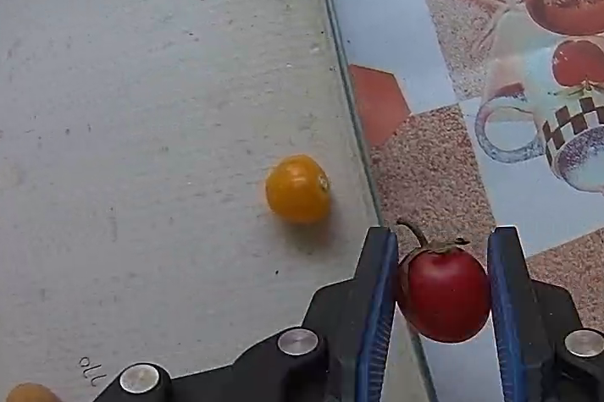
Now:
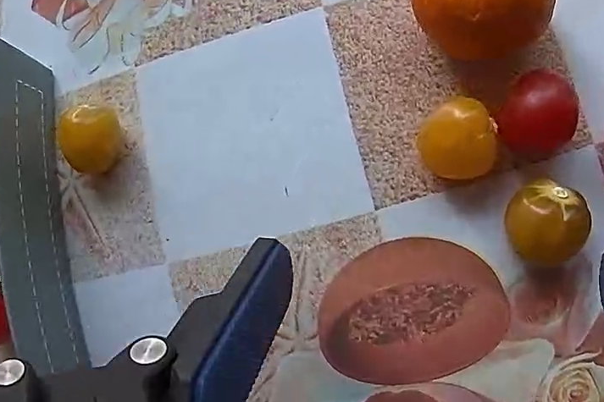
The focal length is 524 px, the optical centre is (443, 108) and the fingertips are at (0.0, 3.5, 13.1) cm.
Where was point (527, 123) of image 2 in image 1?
out of view
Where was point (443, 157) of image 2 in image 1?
out of view
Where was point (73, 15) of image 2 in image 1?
out of view
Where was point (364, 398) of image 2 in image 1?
[556, 44]
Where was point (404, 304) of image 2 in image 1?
out of view
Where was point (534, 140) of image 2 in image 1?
out of view
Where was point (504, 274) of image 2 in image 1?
out of view
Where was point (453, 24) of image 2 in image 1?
out of view
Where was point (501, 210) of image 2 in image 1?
out of view
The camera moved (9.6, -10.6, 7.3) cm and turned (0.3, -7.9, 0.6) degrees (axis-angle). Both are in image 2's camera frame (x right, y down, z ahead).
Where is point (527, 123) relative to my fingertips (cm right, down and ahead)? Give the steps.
In image 1: out of view, so can't triangulate
Depth ≈ 13.0 cm
Right of the camera = (x − centre x) × depth / focal length = (527 − 443) × 13.0 / 524 = 2.1 cm
Down from the camera = (y − centre y) × depth / focal length = (123 − 108) × 13.0 / 524 = 0.4 cm
From the fingertips = (right, down, depth) − fingertips = (2.1, 0.4, 13.0) − (0.0, 3.5, 13.1) = (2.1, -3.1, -0.1) cm
Would closing now pinch that exact spot? no
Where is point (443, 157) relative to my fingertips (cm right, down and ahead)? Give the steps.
In image 1: out of view, so can't triangulate
Depth ≈ 13.2 cm
Right of the camera = (x − centre x) × depth / focal length = (443 − 443) × 13.2 / 524 = 0.0 cm
Down from the camera = (y − centre y) × depth / focal length = (157 − 108) × 13.2 / 524 = 1.2 cm
From the fingertips = (right, down, depth) − fingertips = (0.0, 1.2, 13.2) − (0.0, 3.5, 13.1) = (0.0, -2.3, 0.1) cm
Would closing now pinch that exact spot? no
